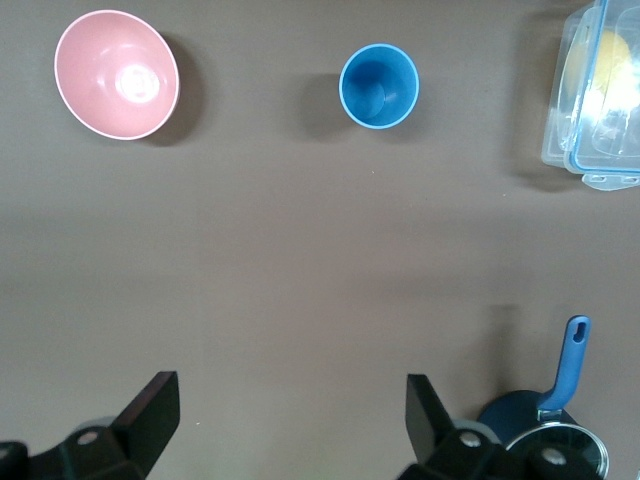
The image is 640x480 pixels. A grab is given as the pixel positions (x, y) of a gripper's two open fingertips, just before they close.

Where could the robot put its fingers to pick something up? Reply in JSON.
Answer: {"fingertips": [[330, 103], [407, 121]]}

